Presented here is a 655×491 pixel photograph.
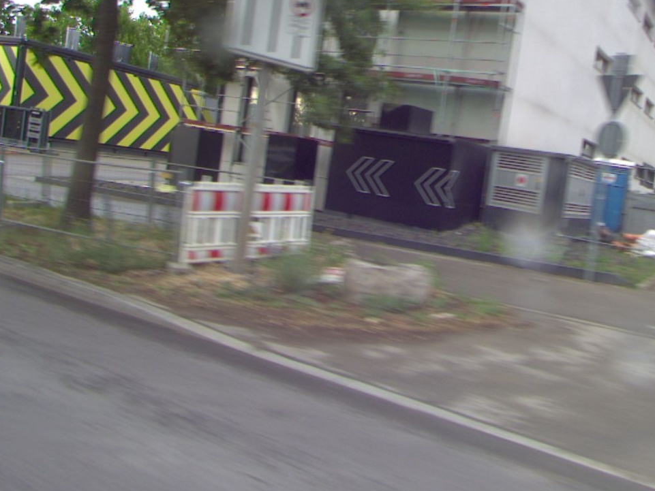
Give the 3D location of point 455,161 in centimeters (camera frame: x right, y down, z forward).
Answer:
(303, -191, 1552)

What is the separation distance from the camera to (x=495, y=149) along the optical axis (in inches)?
643

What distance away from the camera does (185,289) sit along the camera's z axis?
7731 millimetres

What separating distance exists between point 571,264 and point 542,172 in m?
4.18

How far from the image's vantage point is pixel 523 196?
52.6 feet

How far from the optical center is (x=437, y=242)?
14.0m

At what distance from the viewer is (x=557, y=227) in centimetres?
1543

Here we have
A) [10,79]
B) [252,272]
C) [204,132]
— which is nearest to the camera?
[252,272]

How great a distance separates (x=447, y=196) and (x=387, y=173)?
5.74ft

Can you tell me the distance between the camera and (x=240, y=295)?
766 centimetres

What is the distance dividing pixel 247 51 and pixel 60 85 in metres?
40.7

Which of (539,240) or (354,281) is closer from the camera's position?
(354,281)

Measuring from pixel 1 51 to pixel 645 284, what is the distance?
4298 cm

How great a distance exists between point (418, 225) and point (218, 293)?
912cm

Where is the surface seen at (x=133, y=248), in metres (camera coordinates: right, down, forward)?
(-2.74, 0.03, 10.18)

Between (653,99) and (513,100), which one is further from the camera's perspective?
(653,99)

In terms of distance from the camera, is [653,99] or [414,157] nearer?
[414,157]

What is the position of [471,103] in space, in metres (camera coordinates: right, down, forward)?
(3.89, -3.70, 17.72)

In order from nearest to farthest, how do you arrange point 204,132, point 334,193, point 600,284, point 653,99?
point 600,284 → point 334,193 → point 204,132 → point 653,99

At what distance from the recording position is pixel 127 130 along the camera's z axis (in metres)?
49.3

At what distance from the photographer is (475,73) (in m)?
17.6

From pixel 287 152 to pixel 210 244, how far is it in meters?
8.50

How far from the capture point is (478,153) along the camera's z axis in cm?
1661
